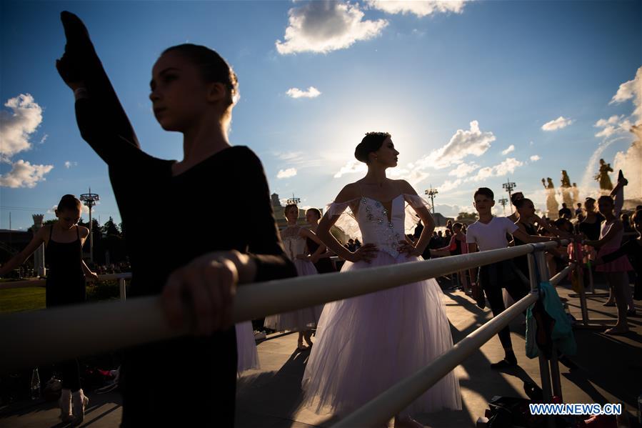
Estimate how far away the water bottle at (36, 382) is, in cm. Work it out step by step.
Endpoints: (35, 368), (35, 399)
Real size ≈ 34.6 cm
Size in pixels = 399 - 368 = 31 px
Focal length ≈ 400 px
Distance from the camera = focal length × real size / size in pixels = 400 × 34.6 / 31 = 446.5 cm
